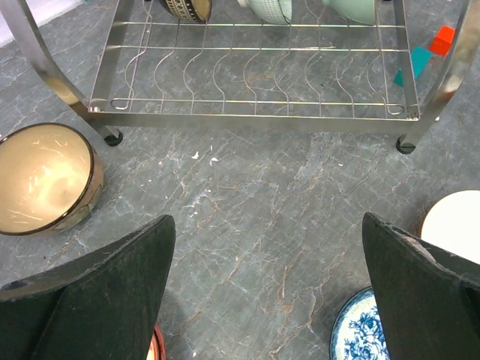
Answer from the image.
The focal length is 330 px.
How far does the arm still need to advance before the fingertips are even with the tan bowl seen at x=37, y=183 (m)? Round it. Number only.
Answer:
0.17
Is the tan bowl seen at x=37, y=183 leftward or rightward of the gripper?
Answer:
left
Which way to the teal block seen at x=421, y=55 from the tool tip, left or right?
Answer:
right
Would the gripper still be short of the teal block seen at x=421, y=55 after advancing 0.14m in the direction it points?
Answer:
yes
Please report the distance between the fingertips and the dish rack seen at x=236, y=71. Report lengths in m. Round it. Number only.
Answer:
0.36
